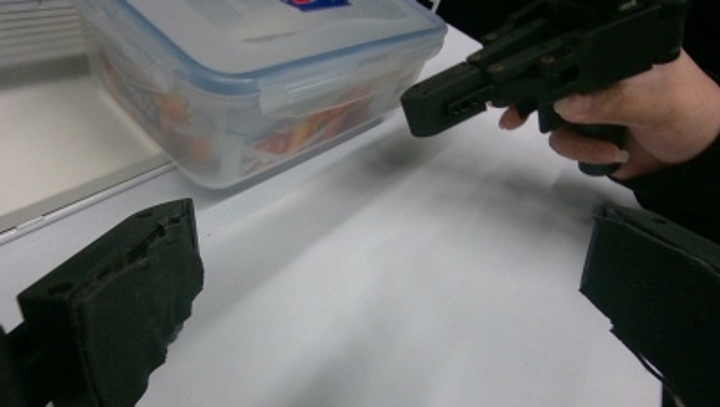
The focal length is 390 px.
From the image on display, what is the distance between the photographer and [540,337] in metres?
0.211

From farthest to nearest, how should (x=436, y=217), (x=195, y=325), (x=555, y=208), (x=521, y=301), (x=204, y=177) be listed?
(x=555, y=208) > (x=436, y=217) > (x=521, y=301) > (x=204, y=177) > (x=195, y=325)

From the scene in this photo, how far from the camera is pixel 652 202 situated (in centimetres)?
27.1

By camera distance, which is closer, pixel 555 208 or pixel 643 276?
pixel 643 276

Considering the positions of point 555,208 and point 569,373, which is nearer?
point 569,373

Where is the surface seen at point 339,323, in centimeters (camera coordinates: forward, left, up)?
(18.0, 1.0, -5.5)

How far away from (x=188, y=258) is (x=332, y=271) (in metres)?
0.126

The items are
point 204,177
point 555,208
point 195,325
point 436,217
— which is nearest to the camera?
point 195,325

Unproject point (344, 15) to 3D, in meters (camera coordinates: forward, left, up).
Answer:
(0.214, 0.008, 0.104)

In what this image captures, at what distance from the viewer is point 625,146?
241 millimetres

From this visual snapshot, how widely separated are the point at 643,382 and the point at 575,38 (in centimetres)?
18.4

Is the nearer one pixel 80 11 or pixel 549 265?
pixel 80 11

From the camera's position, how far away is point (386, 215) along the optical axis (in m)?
0.239

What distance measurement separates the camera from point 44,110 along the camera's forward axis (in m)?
0.191

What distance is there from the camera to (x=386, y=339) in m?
0.182

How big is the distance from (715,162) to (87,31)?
34.3cm

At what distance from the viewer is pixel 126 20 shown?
15.5cm

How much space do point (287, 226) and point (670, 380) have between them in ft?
0.554

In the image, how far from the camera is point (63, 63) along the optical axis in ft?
0.713

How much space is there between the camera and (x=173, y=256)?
7.3cm

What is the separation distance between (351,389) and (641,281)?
4.75 inches

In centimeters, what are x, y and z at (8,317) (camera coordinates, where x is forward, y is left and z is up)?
(13.6, 12.6, -4.1)
